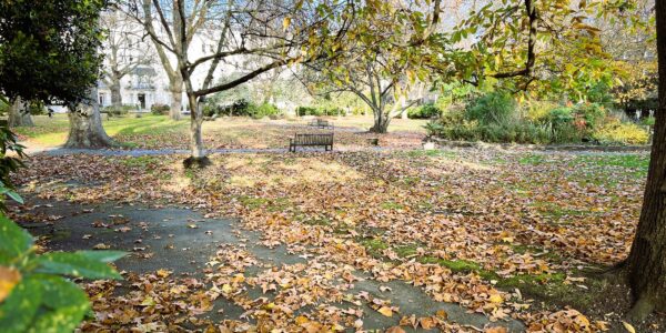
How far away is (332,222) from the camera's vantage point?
7953 millimetres

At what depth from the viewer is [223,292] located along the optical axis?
488 centimetres

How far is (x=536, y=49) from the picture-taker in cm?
661

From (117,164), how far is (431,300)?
39.6 ft

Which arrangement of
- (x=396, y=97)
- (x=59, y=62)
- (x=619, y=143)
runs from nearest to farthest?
1. (x=396, y=97)
2. (x=59, y=62)
3. (x=619, y=143)

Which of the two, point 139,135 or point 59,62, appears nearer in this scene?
point 59,62

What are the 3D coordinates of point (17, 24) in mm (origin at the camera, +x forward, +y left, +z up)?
(6777, 5057, 2266)

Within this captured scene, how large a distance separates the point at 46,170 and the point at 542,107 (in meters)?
21.4

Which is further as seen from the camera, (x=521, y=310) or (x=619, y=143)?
(x=619, y=143)

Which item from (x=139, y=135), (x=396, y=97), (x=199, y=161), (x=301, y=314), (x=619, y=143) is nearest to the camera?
(x=301, y=314)

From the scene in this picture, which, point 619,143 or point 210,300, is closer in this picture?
point 210,300

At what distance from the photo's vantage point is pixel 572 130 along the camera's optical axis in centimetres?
2011

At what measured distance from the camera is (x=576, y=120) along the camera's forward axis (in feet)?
66.5

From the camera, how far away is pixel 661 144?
396 cm

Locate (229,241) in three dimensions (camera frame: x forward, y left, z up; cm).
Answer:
(692, 170, -123)

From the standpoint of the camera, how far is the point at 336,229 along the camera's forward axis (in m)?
7.55

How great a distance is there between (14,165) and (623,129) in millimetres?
23380

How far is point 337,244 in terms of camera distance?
6.63 metres

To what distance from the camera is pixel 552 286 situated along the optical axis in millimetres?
4797

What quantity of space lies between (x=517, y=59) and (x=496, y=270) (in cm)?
300

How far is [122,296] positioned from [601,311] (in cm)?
498

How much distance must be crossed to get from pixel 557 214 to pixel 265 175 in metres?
7.73

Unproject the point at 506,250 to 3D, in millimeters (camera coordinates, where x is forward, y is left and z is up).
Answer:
(6109, -2508, -1210)
